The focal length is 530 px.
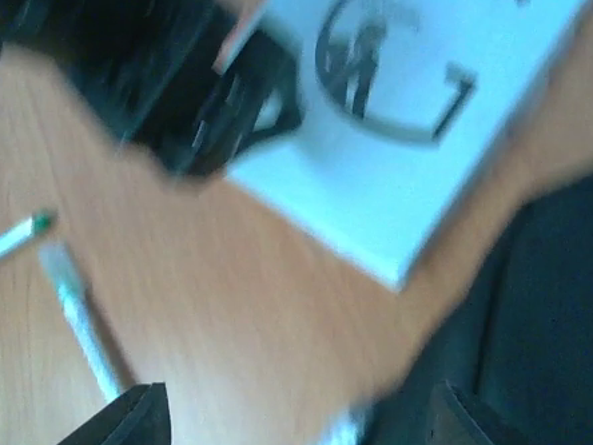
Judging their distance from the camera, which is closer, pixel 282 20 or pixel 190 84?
pixel 190 84

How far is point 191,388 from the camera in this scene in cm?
26.2

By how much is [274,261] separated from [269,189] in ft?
0.121

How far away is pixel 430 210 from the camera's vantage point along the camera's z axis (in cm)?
23.3

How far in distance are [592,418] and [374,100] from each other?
0.549ft

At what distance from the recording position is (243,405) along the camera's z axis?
9.88 inches

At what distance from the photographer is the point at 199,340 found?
0.268 metres

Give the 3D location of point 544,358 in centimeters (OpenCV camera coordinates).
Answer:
(7.0, 3.8, 14.7)

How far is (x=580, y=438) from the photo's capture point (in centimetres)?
13.9

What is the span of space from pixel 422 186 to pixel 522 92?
6.2cm

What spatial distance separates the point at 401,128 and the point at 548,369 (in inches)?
5.30

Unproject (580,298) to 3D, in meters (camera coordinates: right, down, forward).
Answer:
(0.081, 0.022, 0.148)

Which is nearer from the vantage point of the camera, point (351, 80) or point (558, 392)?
point (558, 392)

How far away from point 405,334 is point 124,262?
162 millimetres

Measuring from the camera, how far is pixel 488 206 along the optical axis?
0.241 m

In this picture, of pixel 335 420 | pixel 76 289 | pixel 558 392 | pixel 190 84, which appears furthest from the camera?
pixel 76 289

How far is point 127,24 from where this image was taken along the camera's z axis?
0.175 m

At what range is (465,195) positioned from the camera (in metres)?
0.246

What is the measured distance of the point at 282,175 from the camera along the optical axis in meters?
0.264

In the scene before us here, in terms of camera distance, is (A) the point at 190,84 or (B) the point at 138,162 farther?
(B) the point at 138,162

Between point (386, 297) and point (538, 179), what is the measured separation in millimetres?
87

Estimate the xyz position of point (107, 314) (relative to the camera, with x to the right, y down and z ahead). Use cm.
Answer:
(-10.6, 5.1, 29.0)

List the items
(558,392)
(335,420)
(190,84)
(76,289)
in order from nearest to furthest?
(558,392) < (190,84) < (335,420) < (76,289)
